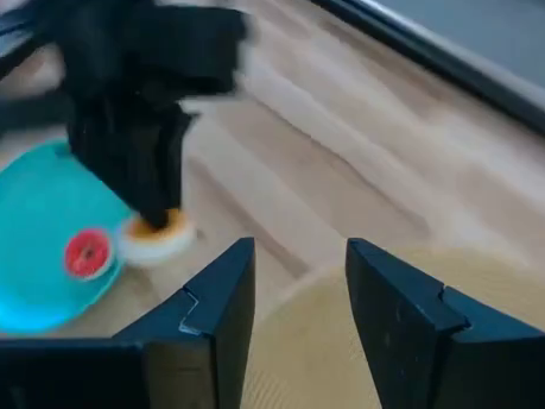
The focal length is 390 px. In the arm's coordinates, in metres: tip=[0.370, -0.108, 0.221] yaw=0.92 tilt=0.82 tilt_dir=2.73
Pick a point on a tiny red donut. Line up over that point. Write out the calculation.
Tiny red donut: pixel (89, 246)
Going straight down, the gripper lands at: (354, 329)
Error right in the image ≈ -0.238 m
Error up in the image ≈ 0.076 m
Image right, in the arm's axes = (cos(yaw), sin(yaw)) = (cos(0.92), sin(0.92)) = (0.606, 0.796)
Image up, in the arm's axes = (-sin(yaw), cos(yaw)) = (-0.796, 0.606)
Move = error right * image right + error up * image up = -0.238 * (0.606, 0.796) + 0.076 * (-0.796, 0.606) = (-0.205, -0.143) m
Target = tip + move = (0.370, -0.108) + (-0.205, -0.143) = (0.165, -0.251) m
Length of the move = sqrt((-0.205)^2 + (-0.143)^2) = 0.250 m
Lined up before moving (within 0.02 m)? 0.250 >= 0.02, so no
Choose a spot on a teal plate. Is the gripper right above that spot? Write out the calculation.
Teal plate: pixel (44, 200)
Going straight down, the gripper lands at: (354, 329)
Error right in the image ≈ -0.315 m
Error up in the image ≈ 0.136 m
Image right, in the arm's axes = (cos(yaw), sin(yaw)) = (cos(0.92), sin(0.92)) = (0.606, 0.796)
Image up, in the arm's axes = (-sin(yaw), cos(yaw)) = (-0.796, 0.606)
Move = error right * image right + error up * image up = -0.315 * (0.606, 0.796) + 0.136 * (-0.796, 0.606) = (-0.299, -0.168) m
Target = tip + move = (0.370, -0.108) + (-0.299, -0.168) = (0.071, -0.276) m
Length of the move = sqrt((-0.299)^2 + (-0.168)^2) = 0.343 m
Lined up (within 0.02 m)? 0.343 >= 0.02, so no
